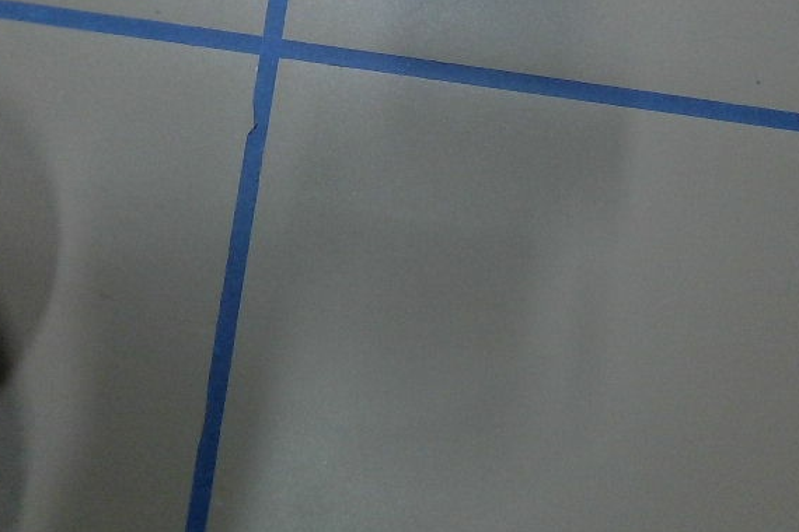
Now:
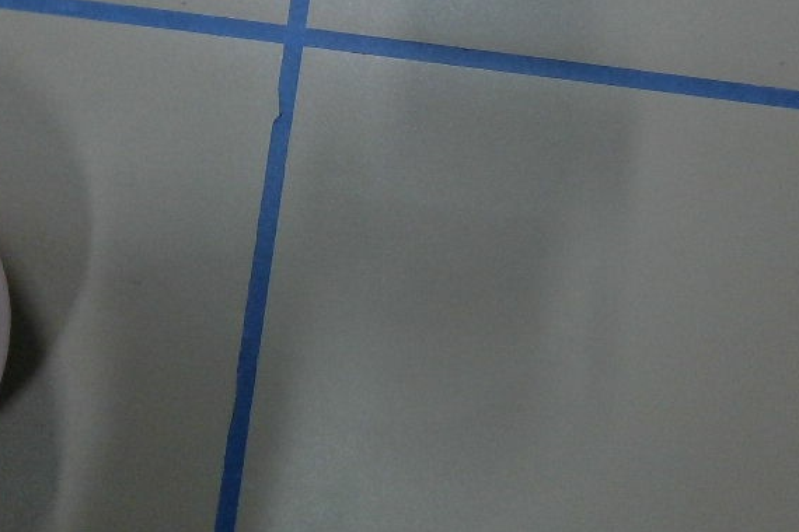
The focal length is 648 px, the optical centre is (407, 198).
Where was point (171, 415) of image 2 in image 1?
[140, 430]
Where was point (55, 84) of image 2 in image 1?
[25, 92]
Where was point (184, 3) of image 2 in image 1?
[158, 12]
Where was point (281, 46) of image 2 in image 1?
[256, 58]
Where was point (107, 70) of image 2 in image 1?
[78, 79]
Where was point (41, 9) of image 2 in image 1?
[11, 15]
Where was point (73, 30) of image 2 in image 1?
[44, 37]
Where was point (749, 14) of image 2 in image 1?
[726, 32]
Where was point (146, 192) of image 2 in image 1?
[117, 204]
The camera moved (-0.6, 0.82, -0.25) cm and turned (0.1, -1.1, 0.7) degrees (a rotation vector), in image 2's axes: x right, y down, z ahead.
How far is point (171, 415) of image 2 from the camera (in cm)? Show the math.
In image 1: (140, 430)
Lens distortion: small
Corrected for the turn = (140, 430) rotated by (-0.1, 1.1, -0.7) degrees = (157, 433)
Disparity in y = 433 - 415 = 18 px
Pixels from centre = 433 - 198 = 235 px
Depth = (focal length * move down - pixels from centre * move ahead) / disparity = (648 * 0.82 - 235 * (-0.25)) / 18 = (531.36 - (-58.75)) / 18 = 590.11 / 18 = 32.8 cm
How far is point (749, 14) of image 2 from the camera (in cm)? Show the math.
In image 1: (726, 32)
Lens distortion: small
Corrected for the turn = (726, 32) rotated by (-0.1, 1.1, -0.7) degrees = (739, 28)
Disparity in y = 28 - 14 = 14 px
Pixels from centre = 28 - 198 = -170 px
Depth = (focal length * move down - pixels from centre * move ahead) / disparity = (648 * 0.82 - (-170) * (-0.25)) / 14 = (531.36 - 42.5) / 14 = 488.86 / 14 = 34.9 cm
